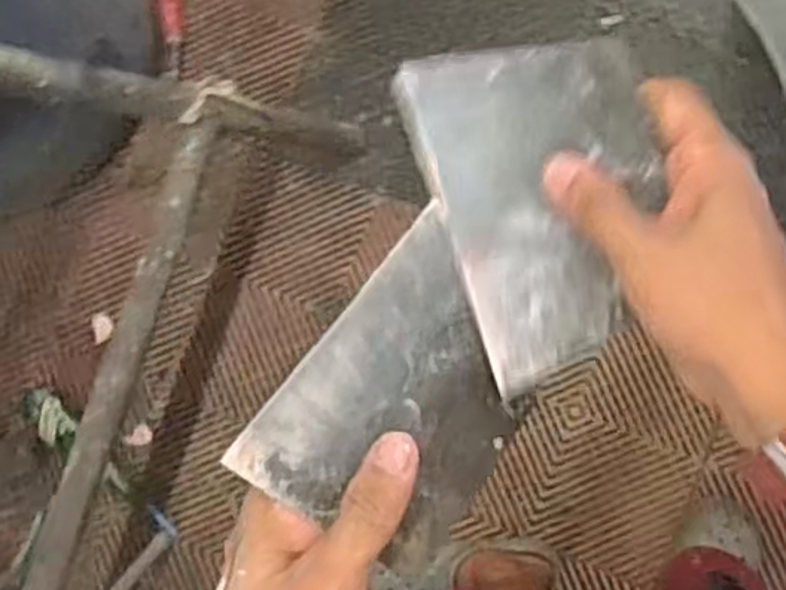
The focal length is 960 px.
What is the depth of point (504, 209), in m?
0.421
